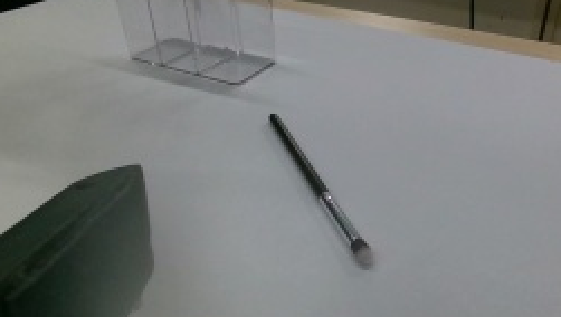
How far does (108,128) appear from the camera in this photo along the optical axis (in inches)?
14.03

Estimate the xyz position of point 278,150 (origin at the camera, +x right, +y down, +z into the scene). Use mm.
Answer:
(0, -5, 316)

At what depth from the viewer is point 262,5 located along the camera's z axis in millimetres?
395

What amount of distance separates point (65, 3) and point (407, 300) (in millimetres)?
587

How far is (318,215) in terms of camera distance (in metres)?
0.26

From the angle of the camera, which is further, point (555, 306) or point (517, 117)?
point (517, 117)

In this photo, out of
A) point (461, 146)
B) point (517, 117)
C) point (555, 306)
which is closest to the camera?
point (555, 306)

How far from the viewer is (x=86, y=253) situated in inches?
2.84

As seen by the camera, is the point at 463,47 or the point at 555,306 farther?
the point at 463,47

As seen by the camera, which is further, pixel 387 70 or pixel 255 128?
pixel 387 70

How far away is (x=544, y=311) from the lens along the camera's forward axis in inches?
7.64

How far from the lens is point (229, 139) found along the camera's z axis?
333 mm

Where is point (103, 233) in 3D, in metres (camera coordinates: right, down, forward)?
(-0.026, 0.011, 0.076)

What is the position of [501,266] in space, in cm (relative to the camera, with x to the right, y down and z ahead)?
(10.4, 5.1, 21.7)

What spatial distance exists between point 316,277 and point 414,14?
1494mm

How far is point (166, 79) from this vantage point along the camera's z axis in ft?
1.38

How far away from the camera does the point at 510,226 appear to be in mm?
238

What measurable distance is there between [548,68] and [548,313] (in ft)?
0.89

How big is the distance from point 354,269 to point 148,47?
0.30m

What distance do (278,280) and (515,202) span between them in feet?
0.45

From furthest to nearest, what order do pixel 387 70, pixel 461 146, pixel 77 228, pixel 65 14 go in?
pixel 65 14 → pixel 387 70 → pixel 461 146 → pixel 77 228

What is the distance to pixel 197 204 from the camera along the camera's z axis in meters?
0.28

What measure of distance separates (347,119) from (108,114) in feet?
0.58
